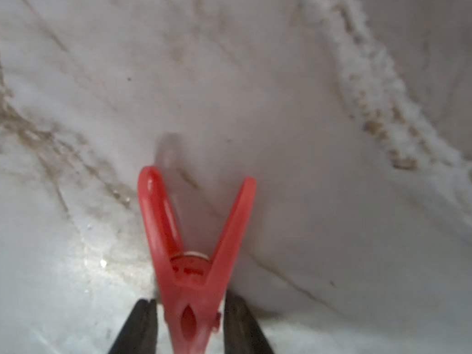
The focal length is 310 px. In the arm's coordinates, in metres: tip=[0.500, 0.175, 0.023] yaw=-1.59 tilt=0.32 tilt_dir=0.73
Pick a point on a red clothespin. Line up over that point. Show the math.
Red clothespin: pixel (187, 279)
Where the gripper would land: (194, 314)
Offset right in the picture: about 0.001 m
Offset up in the picture: about 0.019 m
Picture right, in the arm's axes = (cos(yaw), sin(yaw)) = (cos(-1.59), sin(-1.59)) = (-0.019, -1.000)
Picture up, in the arm's axes = (-sin(yaw), cos(yaw)) = (1.000, -0.019)
Move = offset right * picture right + offset up * picture up = 0.001 * (-0.019, -1.000) + 0.019 * (1.000, -0.019) = (0.019, -0.001) m
Goal = tip + move = (0.500, 0.175) + (0.019, -0.001) = (0.519, 0.174) m
Length of the move = sqrt(0.019^2 + (-0.001)^2) = 0.019 m
Lined up to begin with (within 0.02 m)? 0.019 < 0.02, so yes
